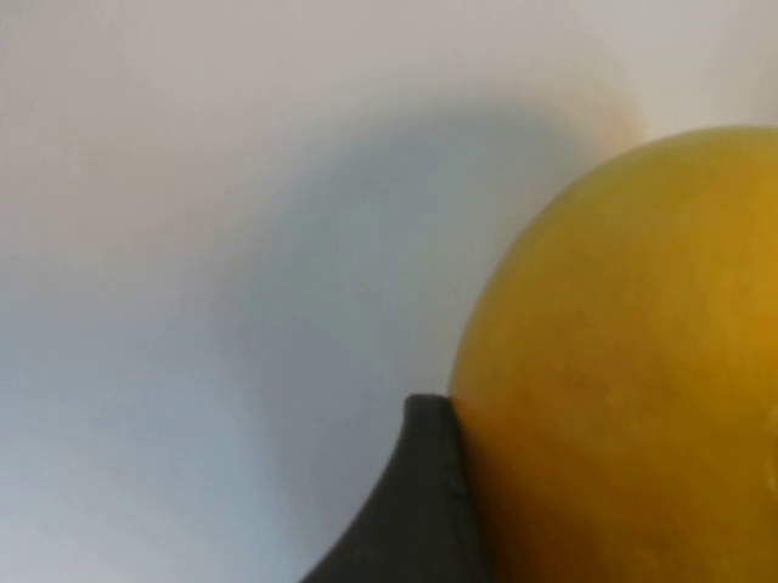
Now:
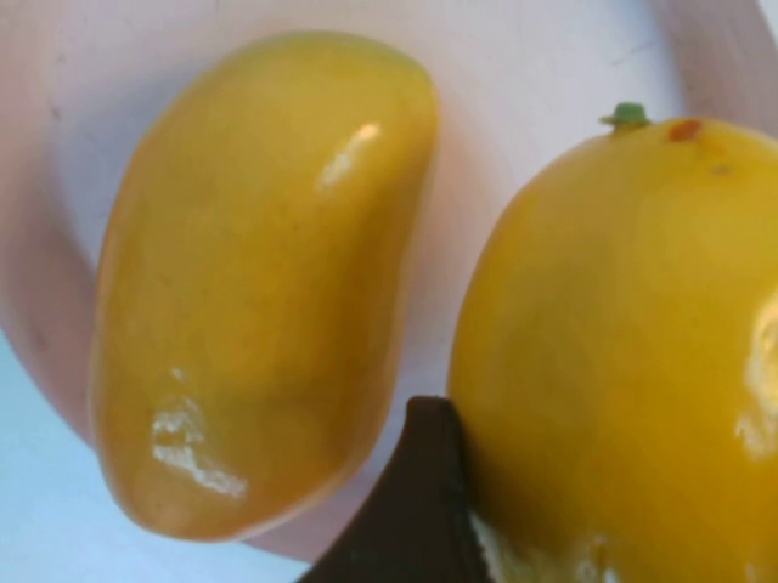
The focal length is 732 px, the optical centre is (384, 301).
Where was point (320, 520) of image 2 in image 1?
out of view
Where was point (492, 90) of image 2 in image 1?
out of view
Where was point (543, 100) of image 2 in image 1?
out of view
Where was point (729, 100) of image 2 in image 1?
out of view
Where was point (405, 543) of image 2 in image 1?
on the gripper
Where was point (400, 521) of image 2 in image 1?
on the gripper
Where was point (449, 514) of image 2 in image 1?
on the gripper
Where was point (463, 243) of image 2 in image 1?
out of view
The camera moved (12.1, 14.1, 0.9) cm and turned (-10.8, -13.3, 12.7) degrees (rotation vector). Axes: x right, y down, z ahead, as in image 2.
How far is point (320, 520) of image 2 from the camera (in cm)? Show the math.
Match in image 1: out of view, so can't triangulate
Depth ≈ 22.4 cm
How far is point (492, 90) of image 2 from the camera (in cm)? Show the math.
Match in image 1: out of view, so can't triangulate
Depth ≈ 16.1 cm
